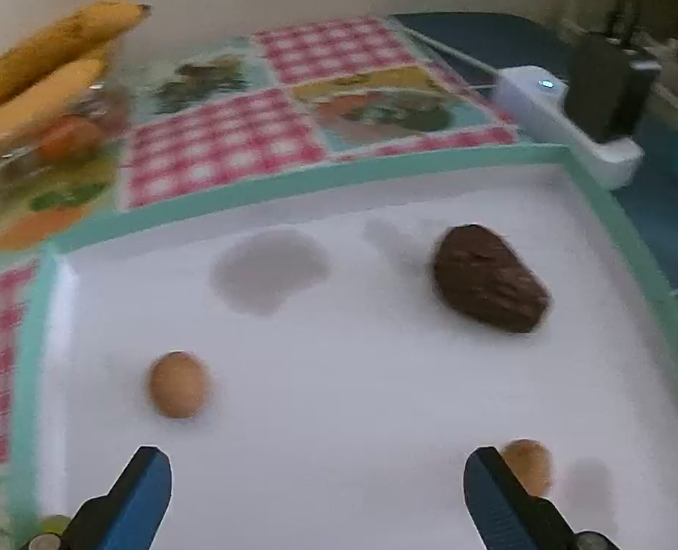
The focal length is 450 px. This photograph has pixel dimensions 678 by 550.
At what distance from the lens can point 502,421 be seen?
16.7 cm

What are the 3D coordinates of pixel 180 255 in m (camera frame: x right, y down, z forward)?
(-0.081, -0.011, 0.222)

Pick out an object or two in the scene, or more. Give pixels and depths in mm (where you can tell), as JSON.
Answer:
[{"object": "wrinkled brown fruit", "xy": [488, 278], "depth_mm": 176}, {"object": "smooth white tray", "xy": [677, 298]}]

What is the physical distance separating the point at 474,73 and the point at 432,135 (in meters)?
0.127

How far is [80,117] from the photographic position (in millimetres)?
266

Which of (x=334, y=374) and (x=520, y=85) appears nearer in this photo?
(x=334, y=374)

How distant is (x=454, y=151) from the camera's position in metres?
0.220

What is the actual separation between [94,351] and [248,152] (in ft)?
0.486

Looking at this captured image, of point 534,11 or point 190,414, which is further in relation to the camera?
point 534,11

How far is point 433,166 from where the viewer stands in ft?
0.738

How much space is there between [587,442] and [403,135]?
7.85 inches

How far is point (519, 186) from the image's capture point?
241mm

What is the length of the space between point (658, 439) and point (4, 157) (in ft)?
1.398

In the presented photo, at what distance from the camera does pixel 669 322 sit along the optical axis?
0.169m

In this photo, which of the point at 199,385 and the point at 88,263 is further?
the point at 88,263

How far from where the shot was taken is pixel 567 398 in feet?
0.561

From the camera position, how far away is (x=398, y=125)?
278 mm

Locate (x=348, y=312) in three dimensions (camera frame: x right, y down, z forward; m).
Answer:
(0.004, 0.016, 0.199)
